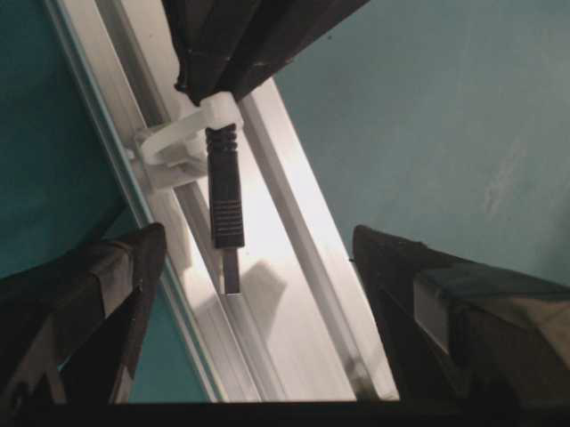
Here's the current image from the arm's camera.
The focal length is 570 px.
### Give a pixel on a plug, and its distance along the optical axis in mm. It may not be in the frame, in which case answer unknown.
(227, 200), 156 millimetres

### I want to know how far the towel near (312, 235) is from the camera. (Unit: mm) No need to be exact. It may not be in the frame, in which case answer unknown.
unknown

### Is the distance from the camera to the surface at (161, 79) greater than the distance to the surface at (489, 114)? Write 1 for yes and 0 for no.
0

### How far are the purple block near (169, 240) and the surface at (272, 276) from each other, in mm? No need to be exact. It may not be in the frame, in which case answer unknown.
unknown

### The surface at (351, 146) — depth, in mm? No need to be exact.
It's about 227 millimetres away.

